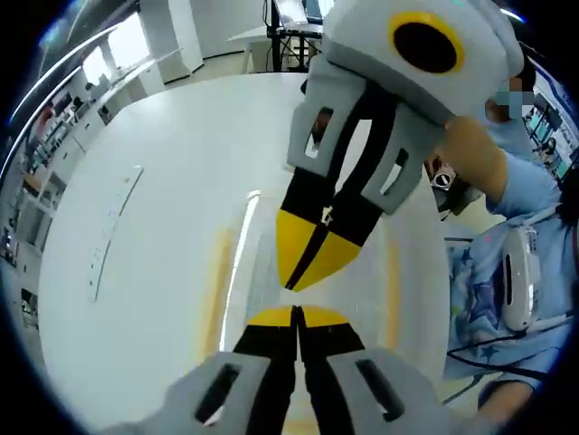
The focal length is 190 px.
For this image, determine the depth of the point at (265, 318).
Depth: 3.5 inches.

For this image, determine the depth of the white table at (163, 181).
Depth: 11.3 inches.

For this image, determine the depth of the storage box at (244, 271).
Depth: 8.5 inches.

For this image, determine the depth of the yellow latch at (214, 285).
Depth: 8.1 inches.

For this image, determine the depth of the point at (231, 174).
Depth: 11.2 inches.

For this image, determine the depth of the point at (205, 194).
Depth: 10.6 inches.

